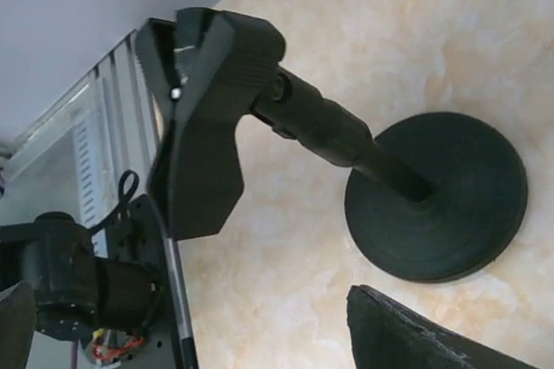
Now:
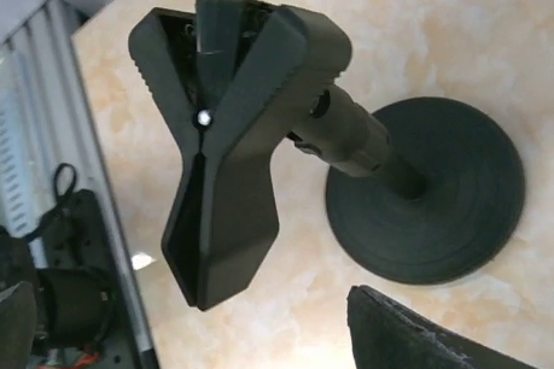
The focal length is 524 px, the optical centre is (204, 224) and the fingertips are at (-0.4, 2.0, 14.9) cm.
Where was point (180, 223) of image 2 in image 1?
[156, 175]
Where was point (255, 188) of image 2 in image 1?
[217, 152]
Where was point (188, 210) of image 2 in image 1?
[162, 165]
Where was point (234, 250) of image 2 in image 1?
[198, 200]
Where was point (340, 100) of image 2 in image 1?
[305, 91]
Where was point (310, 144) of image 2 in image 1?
[283, 128]
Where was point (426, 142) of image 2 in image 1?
[434, 151]
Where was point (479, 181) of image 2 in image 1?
[480, 186]
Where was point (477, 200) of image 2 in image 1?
[477, 203]
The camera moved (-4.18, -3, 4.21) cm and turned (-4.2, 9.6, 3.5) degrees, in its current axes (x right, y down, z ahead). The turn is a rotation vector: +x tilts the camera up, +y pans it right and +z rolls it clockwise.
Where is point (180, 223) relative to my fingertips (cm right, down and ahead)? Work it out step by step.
In image 1: (156, 175)
Lens distortion: small
Without the rotation = (156, 175) rotated by (4.2, -9.6, -3.5) degrees = (60, 140)
Parallax in x = 60 - 180 = -120 px
Pixels from centre = 60 - 204 = -144 px
Depth = (focal length × move right - pixels from centre × move ahead) / parallax = (524 × (-4.18) - (-144) × 4.21) / (-120) = (-2190.32 - (-606.24)) / (-120) = -1584.08 / (-120) = 13.2 cm
Right of the camera = (x - centre x) × depth / focal length = (180 - 204) × 13.2 / 524 = -0.6 cm
Down from the camera = (y - centre y) × depth / focal length = (223 - 224) × 13.2 / 524 = 0.0 cm
Offset = (right, down, depth) - fingertips = (-0.6, 0.0, 13.2) - (-0.4, 2.0, 14.9) = (-0.2, -2.0, -1.7) cm
Would the fingertips close on that exact spot? no
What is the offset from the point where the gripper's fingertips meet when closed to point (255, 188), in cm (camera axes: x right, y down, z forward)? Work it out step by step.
In image 1: (217, 152)
Lens distortion: small
Without the rotation = (217, 152) rotated by (4.2, -9.6, -3.5) degrees = (123, 113)
Parallax in x = 123 - 255 = -132 px
Pixels from centre = 123 - 204 = -81 px
Depth = (focal length × move right - pixels from centre × move ahead) / parallax = (524 × (-4.18) - (-81) × 4.21) / (-132) = (-2190.32 - (-341.01)) / (-132) = -1849.31 / (-132) = 14.0 cm
Right of the camera = (x - centre x) × depth / focal length = (255 - 204) × 14.0 / 524 = 1.4 cm
Down from the camera = (y - centre y) × depth / focal length = (188 - 224) × 14.0 / 524 = -1.0 cm
Offset = (right, down, depth) - fingertips = (1.4, -1.0, 14.0) - (-0.4, 2.0, 14.9) = (1.8, -3.0, -0.9) cm
Would the fingertips close on that exact spot? no
